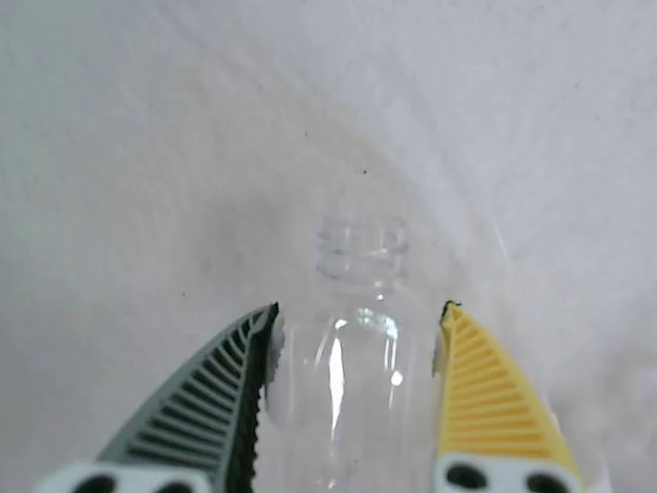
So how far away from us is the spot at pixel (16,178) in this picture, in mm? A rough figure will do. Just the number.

129

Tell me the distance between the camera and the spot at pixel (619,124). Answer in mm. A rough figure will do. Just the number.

135

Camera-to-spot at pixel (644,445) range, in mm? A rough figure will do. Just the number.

146

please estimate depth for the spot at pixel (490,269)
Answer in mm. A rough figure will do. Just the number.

138

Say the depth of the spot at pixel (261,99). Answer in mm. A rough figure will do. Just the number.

129

